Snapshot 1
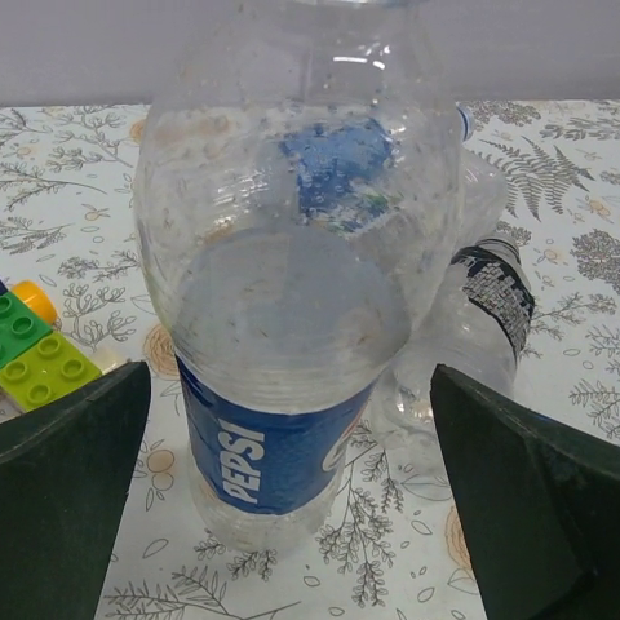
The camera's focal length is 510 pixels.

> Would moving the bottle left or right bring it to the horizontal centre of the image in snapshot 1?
Left.
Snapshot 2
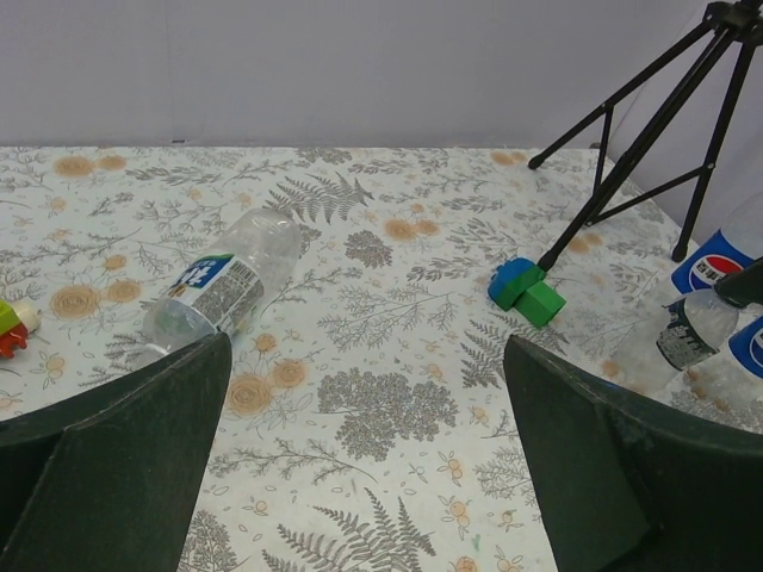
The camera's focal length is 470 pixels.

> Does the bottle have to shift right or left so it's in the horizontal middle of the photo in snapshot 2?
Right.
